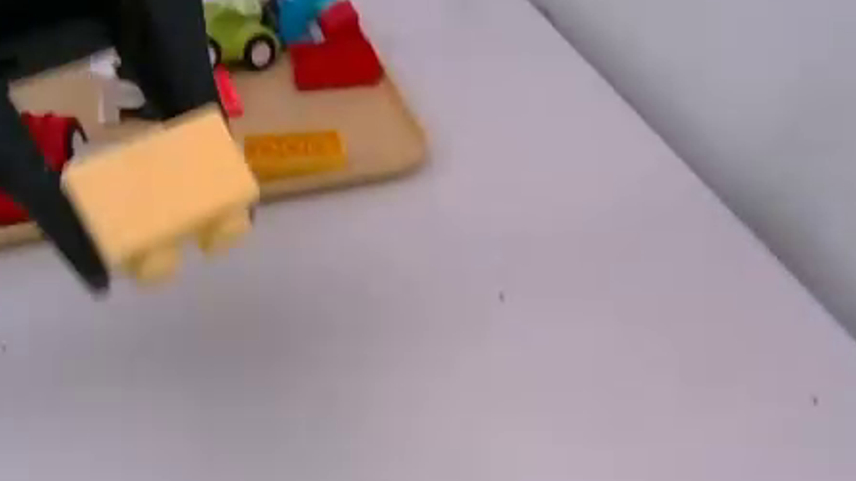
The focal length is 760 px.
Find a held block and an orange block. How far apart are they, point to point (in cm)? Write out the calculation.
Held block: at (162, 191), depth: about 15.1 cm
Orange block: at (297, 152), depth: about 47.6 cm
Gap in the image plane: about 7.9 cm
Depth gap = 47.6 - 15.1 = 32.5 cm
Distance = sqrt(gap in the image plane^2 + depth gap^2) = sqrt(7.9^2 + 32.5^2) = 33.4 cm
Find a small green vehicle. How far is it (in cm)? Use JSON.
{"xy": [241, 31], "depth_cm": 56.7}
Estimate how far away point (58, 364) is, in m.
0.38
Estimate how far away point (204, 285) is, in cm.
42.5
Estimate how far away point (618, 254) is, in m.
0.47
